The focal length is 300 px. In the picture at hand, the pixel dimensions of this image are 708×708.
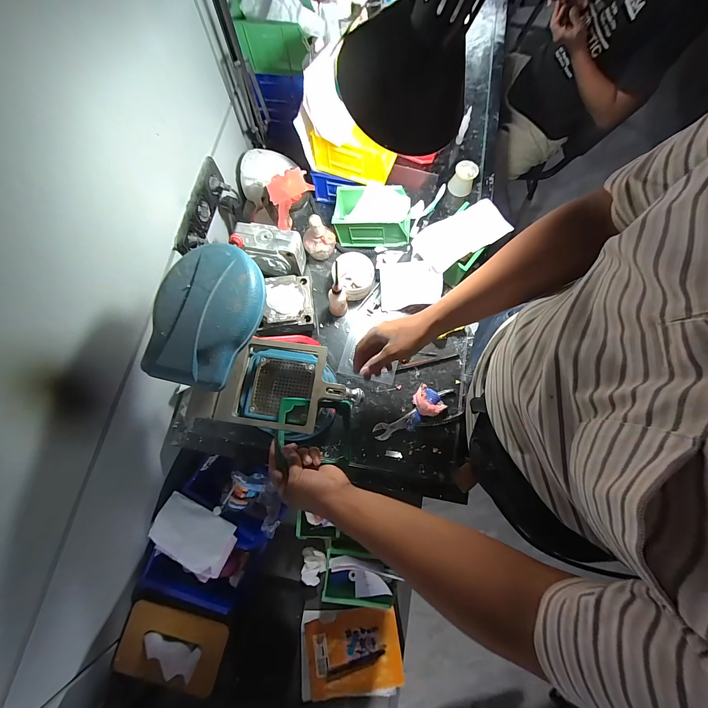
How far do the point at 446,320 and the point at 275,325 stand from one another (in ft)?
1.13

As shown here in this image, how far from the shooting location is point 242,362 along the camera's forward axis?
470 millimetres

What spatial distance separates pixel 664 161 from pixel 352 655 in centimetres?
97.4

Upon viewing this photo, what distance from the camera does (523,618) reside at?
0.939ft

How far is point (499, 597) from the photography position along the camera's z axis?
304 millimetres

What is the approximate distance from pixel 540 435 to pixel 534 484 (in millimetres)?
83

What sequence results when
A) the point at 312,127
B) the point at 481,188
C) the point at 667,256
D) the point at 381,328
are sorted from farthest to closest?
the point at 481,188 → the point at 312,127 → the point at 381,328 → the point at 667,256

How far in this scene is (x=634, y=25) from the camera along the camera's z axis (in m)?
0.83

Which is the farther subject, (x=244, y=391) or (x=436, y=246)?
(x=436, y=246)

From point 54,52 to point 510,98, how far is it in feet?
4.31

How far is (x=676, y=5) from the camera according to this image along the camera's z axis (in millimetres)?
785

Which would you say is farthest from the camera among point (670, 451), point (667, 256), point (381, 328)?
point (381, 328)

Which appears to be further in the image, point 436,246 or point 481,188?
point 481,188

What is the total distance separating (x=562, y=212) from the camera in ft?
1.25

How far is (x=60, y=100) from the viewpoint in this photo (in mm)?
558

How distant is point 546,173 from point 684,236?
130.1cm

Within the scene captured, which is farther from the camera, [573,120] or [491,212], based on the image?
[573,120]

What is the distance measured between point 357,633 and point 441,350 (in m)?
0.67

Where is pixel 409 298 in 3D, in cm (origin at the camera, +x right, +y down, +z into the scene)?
(12.5, -12.6, 67.3)

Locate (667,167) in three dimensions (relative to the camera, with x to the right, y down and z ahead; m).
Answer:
(0.289, -0.172, 0.274)

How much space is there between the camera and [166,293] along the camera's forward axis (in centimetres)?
38.7

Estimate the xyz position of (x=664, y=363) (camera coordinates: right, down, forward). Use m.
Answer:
(0.222, 0.007, 0.213)

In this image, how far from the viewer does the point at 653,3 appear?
31.56 inches
